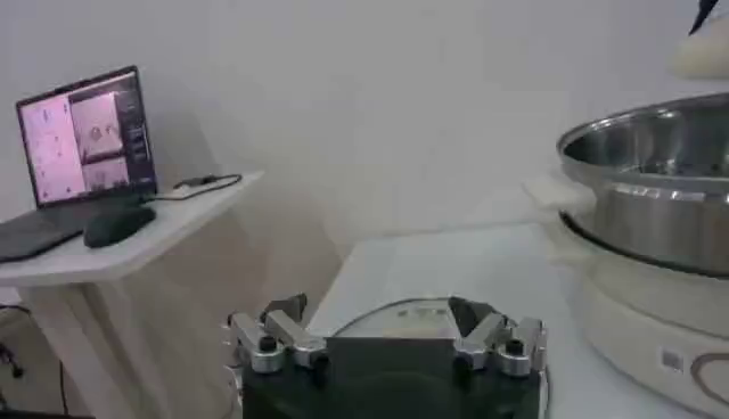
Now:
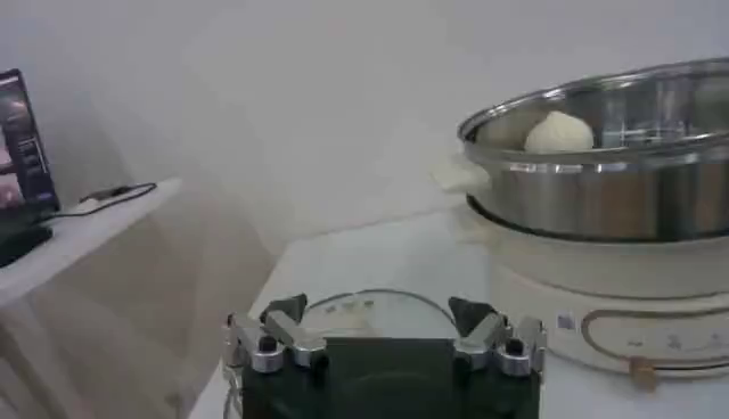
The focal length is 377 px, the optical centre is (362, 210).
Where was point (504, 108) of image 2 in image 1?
[608, 122]
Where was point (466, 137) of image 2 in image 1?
[565, 151]
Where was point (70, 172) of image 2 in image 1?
[166, 159]
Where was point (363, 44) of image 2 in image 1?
[451, 51]
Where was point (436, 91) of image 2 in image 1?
[524, 101]
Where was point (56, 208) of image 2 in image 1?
[155, 192]
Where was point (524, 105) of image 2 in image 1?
[632, 120]
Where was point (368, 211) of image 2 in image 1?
[440, 218]
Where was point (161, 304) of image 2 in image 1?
[232, 288]
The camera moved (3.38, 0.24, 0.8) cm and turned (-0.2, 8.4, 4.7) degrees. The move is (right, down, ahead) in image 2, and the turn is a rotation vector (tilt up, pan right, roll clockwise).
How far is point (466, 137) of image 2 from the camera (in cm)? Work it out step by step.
In image 1: (565, 151)
Lens distortion: small
Corrected for the turn = (565, 151) rotated by (0.2, -8.4, -4.7) degrees = (494, 140)
Disparity in x = 494 - 466 = 28 px
Pixels from centre = 494 - 362 = 132 px
Depth = (focal length × move right - pixels from centre × move ahead) / disparity = (377 × 3.38 - 132 × 0.8) / 28 = (1274.26 - 105.6) / 28 = 1168.66 / 28 = 41.7 cm
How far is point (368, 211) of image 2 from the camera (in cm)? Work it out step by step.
In image 1: (440, 218)
Lens distortion: small
Corrected for the turn = (440, 218) rotated by (0.2, -8.4, -4.7) degrees = (384, 212)
Disparity in x = 384 - 368 = 16 px
Pixels from centre = 384 - 362 = 22 px
Depth = (focal length × move right - pixels from centre × move ahead) / disparity = (377 × 3.38 - 22 × 0.8) / 16 = (1274.26 - 17.6) / 16 = 1256.66 / 16 = 78.5 cm
